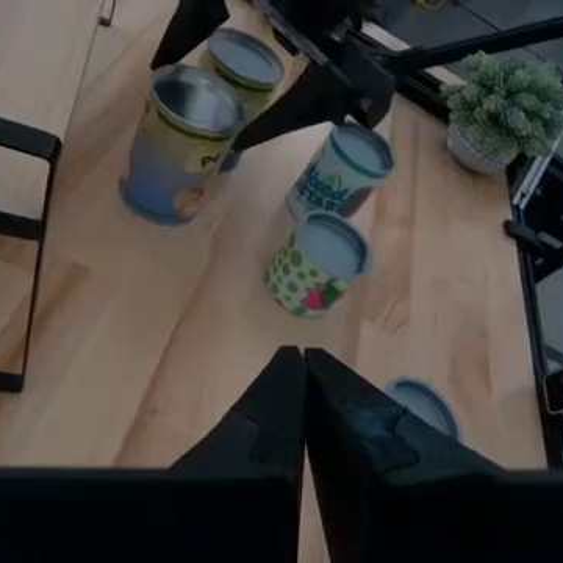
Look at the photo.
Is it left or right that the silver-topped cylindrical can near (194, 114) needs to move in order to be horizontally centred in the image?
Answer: right
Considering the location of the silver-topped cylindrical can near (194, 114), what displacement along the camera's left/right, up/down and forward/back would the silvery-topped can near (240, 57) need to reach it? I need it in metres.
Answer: left by 0.027 meters / down by 0.068 meters / back by 0.064 meters
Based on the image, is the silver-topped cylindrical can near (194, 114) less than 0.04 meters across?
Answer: nope
